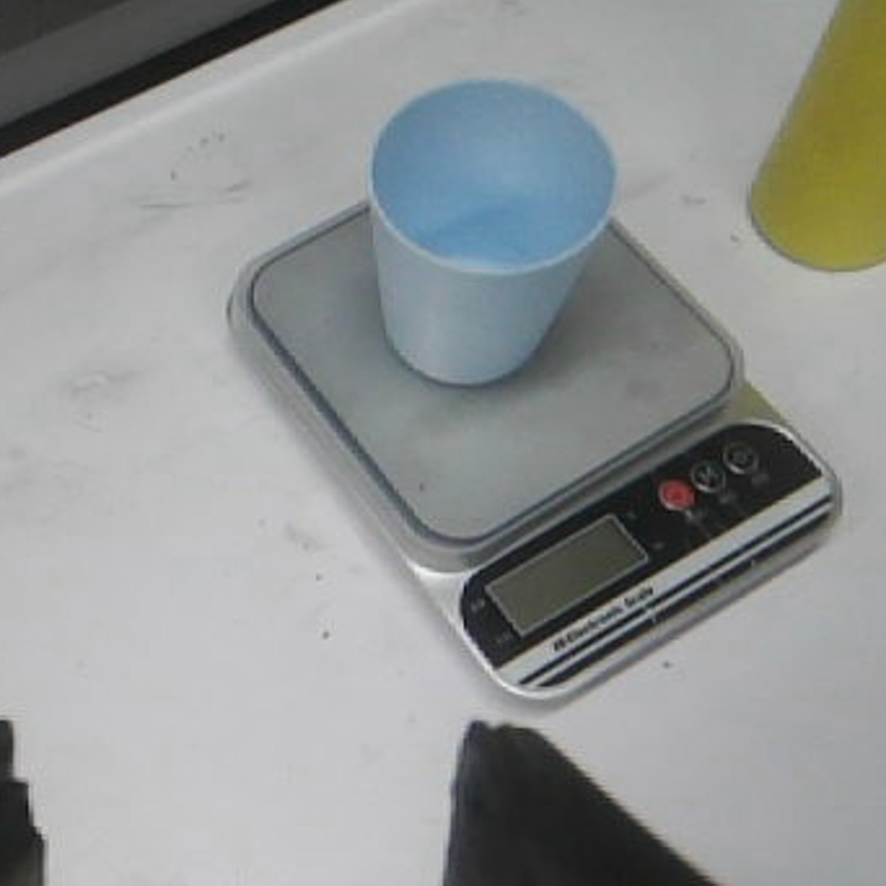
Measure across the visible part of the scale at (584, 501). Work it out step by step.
Actual span ≈ 14.2 cm
Edge pixels: (378, 520), (681, 293)
Apparent span = √((681 - 378)² + (520 - 293)²) = 379 px
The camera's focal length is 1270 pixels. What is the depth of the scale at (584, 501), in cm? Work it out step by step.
Distance from the camera = focal length · actual span / apparent span = 1270 · 14.2 / 379 = 47.6 cm
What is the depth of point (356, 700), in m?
0.438
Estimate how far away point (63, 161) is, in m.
0.554
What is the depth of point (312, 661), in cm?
44.5
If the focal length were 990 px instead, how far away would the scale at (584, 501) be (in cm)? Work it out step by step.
Distance from the camera = focal length · actual span / apparent span = 990 · 14.2 / 379 = 37.1 cm
